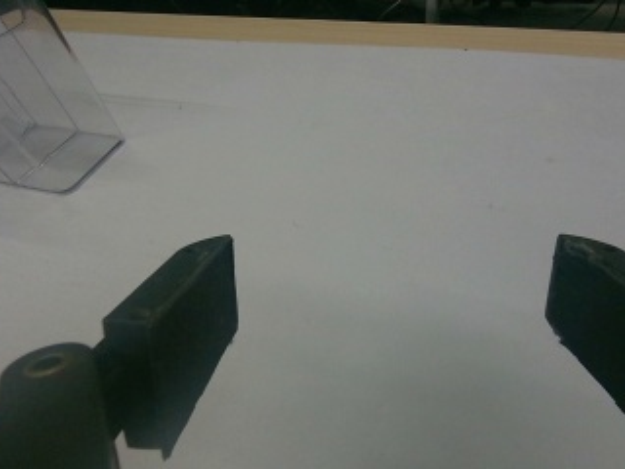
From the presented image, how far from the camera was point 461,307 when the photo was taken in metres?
0.178

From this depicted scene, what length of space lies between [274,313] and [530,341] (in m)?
0.108

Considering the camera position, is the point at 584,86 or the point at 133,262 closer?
the point at 133,262

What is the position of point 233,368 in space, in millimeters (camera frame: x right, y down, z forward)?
(-32, 55, 178)

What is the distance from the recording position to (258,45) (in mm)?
375

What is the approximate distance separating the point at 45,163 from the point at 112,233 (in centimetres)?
8.0

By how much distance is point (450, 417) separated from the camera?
0.492 ft

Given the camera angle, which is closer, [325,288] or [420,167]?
[325,288]

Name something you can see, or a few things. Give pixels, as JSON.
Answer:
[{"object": "clear box", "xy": [12, 112]}]

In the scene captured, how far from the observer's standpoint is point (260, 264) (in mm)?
212

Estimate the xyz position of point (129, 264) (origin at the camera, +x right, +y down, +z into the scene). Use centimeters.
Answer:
(-9.3, 1.6, 22.7)

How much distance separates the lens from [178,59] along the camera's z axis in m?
0.380

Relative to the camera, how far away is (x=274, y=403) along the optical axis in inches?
6.52

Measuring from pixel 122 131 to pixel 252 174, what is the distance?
0.380ft

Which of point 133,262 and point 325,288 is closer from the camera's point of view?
point 325,288

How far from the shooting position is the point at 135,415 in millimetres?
69

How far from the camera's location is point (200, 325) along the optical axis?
0.263 feet

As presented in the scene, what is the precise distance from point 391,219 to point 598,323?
5.71 inches
